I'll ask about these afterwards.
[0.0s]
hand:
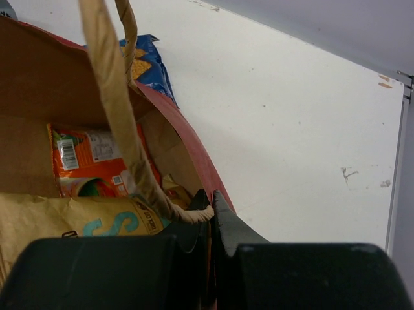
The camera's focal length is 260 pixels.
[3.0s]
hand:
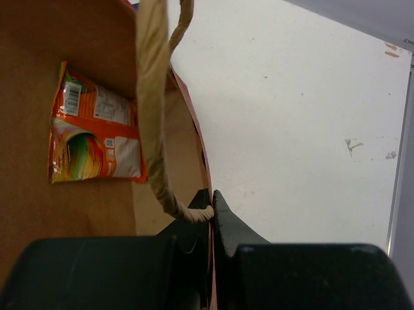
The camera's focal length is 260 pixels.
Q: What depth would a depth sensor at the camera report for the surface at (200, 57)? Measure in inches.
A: 18.2 inches.
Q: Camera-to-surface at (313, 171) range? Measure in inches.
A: 17.5 inches.
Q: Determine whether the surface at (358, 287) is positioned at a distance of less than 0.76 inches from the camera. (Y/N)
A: N.
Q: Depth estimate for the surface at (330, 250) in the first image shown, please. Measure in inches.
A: 1.3 inches.
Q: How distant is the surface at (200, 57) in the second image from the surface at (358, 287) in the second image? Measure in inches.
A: 18.8 inches.
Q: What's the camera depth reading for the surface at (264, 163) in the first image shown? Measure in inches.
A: 18.1 inches.
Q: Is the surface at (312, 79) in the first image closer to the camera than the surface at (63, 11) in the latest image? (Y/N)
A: N.
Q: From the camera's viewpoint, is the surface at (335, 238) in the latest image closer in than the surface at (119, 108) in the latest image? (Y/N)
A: N.
